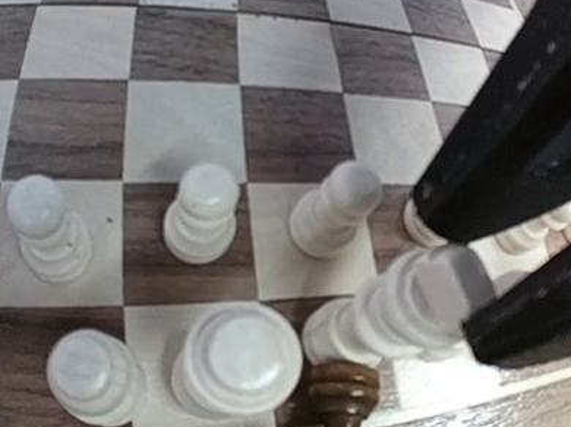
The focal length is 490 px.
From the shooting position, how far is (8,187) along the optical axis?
0.345 ft

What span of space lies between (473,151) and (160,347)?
0.247 feet

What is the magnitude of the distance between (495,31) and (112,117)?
14.8 centimetres

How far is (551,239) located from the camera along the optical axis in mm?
141

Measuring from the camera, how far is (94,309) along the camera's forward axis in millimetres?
101

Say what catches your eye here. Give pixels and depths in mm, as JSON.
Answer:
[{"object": "board", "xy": [548, 404], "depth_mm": 118}]

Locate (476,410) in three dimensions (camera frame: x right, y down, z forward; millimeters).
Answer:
(48, 51, 113)

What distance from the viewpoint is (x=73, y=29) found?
126 millimetres

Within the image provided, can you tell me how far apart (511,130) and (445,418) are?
0.267 feet

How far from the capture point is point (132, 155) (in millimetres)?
117

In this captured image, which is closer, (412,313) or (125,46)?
(412,313)

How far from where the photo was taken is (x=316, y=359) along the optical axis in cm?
10.3

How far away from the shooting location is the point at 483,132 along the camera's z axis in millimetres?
60

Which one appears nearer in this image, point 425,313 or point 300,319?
point 425,313

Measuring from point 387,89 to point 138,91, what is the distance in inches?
2.91

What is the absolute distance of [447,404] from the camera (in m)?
0.112

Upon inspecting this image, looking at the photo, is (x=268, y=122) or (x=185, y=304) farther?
(x=268, y=122)

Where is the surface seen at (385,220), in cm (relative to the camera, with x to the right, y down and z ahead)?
(2.6, 0.2, 12.8)
